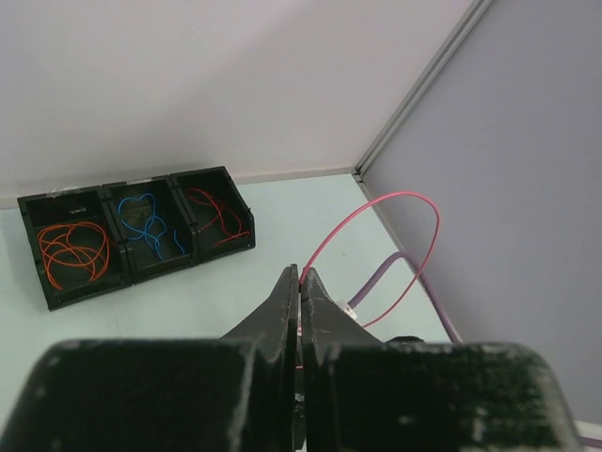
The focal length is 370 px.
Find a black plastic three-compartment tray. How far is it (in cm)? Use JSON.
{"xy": [210, 197], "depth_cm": 79.9}
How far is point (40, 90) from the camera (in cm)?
52.5
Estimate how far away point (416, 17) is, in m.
0.736
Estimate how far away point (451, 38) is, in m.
0.823
